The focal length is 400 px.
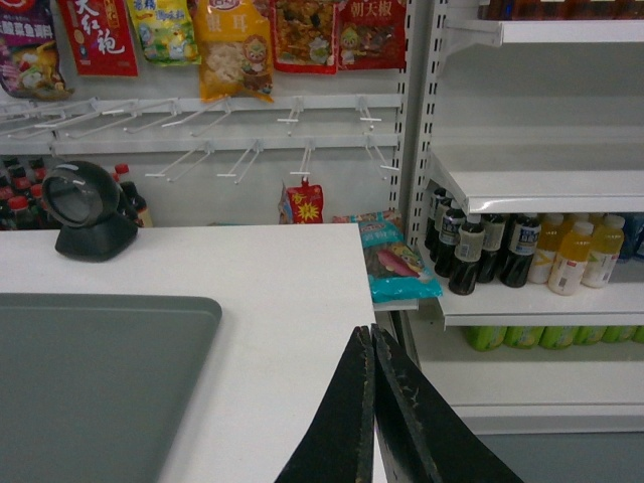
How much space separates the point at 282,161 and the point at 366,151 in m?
0.223

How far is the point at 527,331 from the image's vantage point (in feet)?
3.592

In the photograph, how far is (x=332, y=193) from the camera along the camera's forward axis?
1.109m

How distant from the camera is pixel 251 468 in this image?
12.31 inches

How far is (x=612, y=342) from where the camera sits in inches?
45.51

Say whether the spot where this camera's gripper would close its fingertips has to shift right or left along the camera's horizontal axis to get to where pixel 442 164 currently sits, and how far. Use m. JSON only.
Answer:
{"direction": "right", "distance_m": 0.259}

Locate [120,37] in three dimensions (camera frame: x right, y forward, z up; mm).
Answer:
(-438, 861, 459)

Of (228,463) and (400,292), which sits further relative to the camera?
(400,292)

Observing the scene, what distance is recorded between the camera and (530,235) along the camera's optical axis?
927 mm

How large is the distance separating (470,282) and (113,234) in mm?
756

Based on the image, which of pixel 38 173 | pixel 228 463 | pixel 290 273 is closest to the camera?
pixel 228 463

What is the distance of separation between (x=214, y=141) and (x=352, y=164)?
35.8cm

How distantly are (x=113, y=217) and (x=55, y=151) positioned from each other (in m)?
0.604

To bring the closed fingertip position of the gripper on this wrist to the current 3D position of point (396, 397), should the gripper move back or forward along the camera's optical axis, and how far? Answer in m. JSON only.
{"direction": "back", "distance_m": 0.027}

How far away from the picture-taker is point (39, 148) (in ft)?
3.318

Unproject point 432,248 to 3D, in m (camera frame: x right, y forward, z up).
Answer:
(0.288, 1.084, 0.008)

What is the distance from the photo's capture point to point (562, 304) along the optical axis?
0.937 meters

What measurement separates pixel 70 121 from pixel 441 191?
934 mm

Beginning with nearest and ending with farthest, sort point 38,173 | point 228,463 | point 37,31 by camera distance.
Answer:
point 228,463
point 37,31
point 38,173

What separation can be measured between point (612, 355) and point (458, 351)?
16.85 inches

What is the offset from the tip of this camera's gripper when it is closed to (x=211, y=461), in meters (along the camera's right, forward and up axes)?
(-0.098, 0.216, -0.143)

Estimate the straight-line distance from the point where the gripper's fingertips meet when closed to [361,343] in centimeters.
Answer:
1.1

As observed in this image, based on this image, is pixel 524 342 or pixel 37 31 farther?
pixel 524 342

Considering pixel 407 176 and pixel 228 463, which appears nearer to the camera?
pixel 228 463

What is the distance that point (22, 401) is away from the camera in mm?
366

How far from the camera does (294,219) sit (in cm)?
108.5

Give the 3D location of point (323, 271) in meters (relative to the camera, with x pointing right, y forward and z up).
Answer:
(-0.002, 0.540, -0.027)
